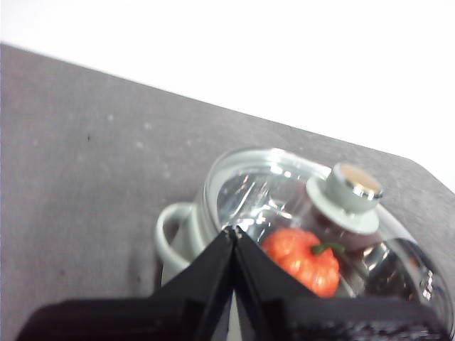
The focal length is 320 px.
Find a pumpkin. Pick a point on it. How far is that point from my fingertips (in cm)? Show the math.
Where the fingertips would meet: pixel (232, 236), depth ≈ 13.3 cm
Pumpkin: pixel (302, 259), depth ≈ 30.4 cm
Ahead = object depth - fingertip depth = 30.4 - 13.3 = 17.1 cm
Right of the fingertips ≈ 6.5 cm
Down from the fingertips ≈ 5.7 cm
Straight-line distance = √(ahead² + right² + down²) = √(17.1² + 6.5² + 5.7²) = 19.2 cm
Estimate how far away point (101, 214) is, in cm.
39.5
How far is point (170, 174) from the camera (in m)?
0.518
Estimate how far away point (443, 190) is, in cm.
102.8
